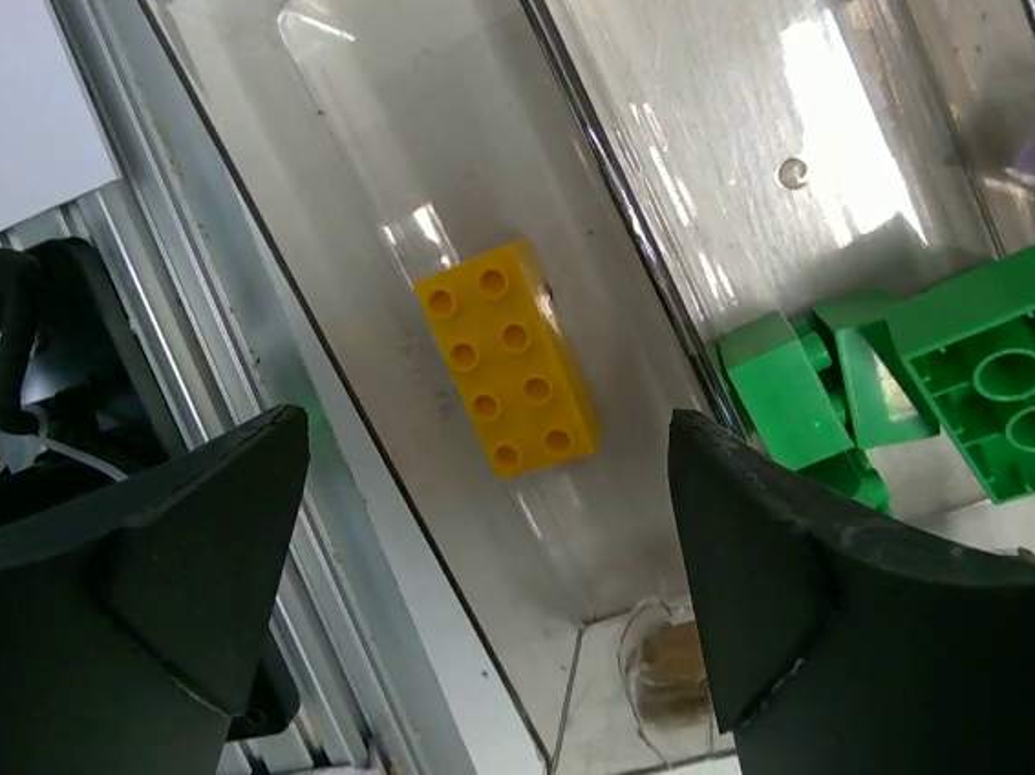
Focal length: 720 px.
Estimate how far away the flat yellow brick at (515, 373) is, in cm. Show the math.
Physical span: about 6.3 cm
Opposite edges: (470, 259), (552, 465)
Span in the image = sqrt((552 - 470)^2 + (465 - 259)^2) = 222 px
Distance = focal length * physical span / span in the image = 720 * 6.3 / 222 = 20.4 cm
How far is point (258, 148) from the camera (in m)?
0.226
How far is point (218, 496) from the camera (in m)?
0.106
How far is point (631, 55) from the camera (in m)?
0.197
